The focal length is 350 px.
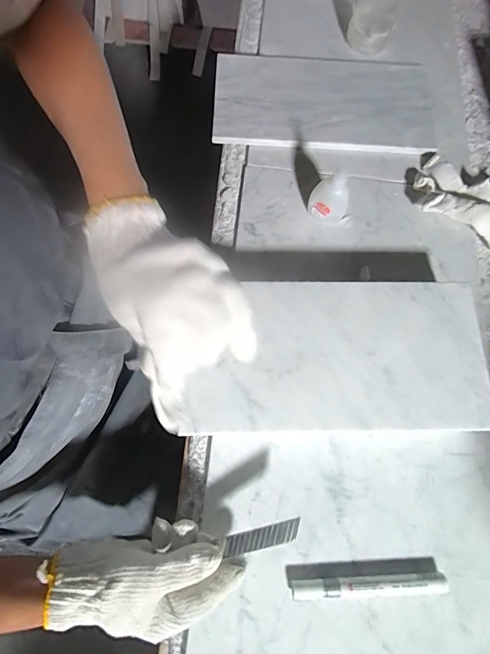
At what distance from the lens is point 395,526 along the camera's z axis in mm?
352

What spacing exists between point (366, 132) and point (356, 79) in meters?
0.09

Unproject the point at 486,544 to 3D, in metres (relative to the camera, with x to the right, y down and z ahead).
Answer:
(0.242, 0.218, 0.354)

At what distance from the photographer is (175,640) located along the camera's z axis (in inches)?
12.92

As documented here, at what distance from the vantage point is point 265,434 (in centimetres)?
37.0

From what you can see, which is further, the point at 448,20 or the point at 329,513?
the point at 448,20

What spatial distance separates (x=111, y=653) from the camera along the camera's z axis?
3.146ft

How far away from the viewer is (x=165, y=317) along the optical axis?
24.2 cm

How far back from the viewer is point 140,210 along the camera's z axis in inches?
10.55

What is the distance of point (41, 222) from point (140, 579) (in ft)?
0.91

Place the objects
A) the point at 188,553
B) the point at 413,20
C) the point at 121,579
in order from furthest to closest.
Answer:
the point at 413,20 > the point at 188,553 > the point at 121,579

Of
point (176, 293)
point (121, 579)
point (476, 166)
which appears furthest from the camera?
point (476, 166)

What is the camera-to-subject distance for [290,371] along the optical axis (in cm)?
34.0

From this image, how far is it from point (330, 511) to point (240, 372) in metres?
0.17

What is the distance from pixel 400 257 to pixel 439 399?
0.18m

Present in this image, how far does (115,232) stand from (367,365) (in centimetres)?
25.6

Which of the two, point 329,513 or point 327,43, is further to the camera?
point 327,43

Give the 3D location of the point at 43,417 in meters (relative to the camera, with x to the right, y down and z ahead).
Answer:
(-0.177, 0.079, 0.309)

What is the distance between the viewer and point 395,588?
32.6cm

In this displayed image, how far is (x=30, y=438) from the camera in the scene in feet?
0.99

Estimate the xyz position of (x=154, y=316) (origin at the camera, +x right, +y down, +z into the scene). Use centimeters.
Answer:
(-6.2, -0.7, 23.9)

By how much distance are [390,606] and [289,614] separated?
9.6 cm
